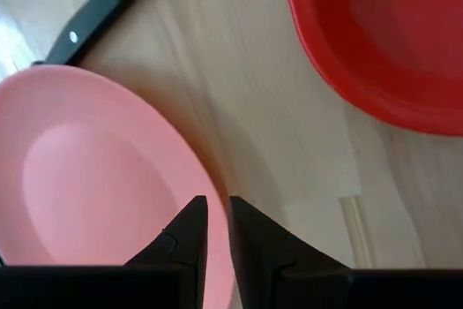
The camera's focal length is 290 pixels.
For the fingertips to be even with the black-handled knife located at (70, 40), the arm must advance 10 cm.
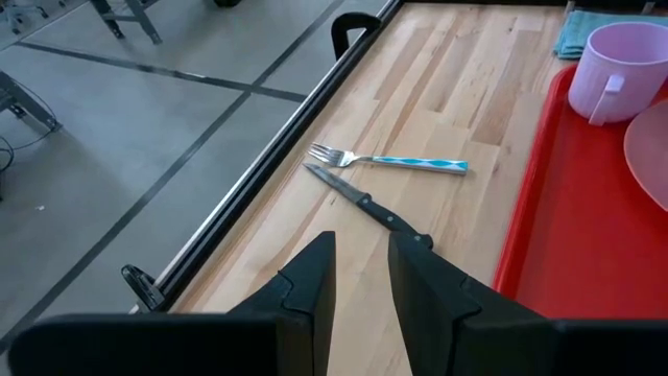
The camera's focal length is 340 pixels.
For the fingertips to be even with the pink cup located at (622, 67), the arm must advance 28 cm.
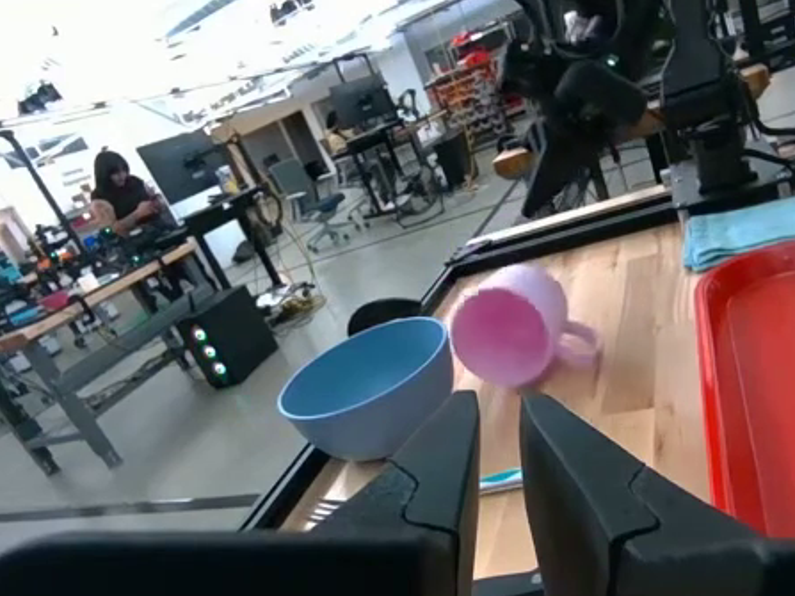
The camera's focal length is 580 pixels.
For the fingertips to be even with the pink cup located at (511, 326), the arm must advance 34 cm.
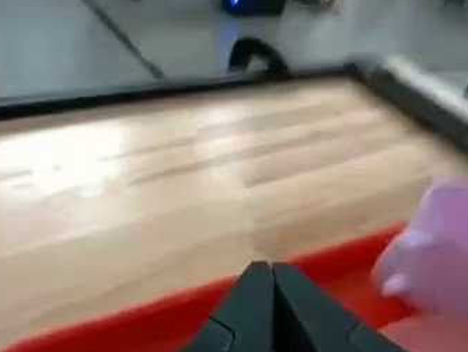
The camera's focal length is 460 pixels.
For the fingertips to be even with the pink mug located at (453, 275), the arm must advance 19 cm.
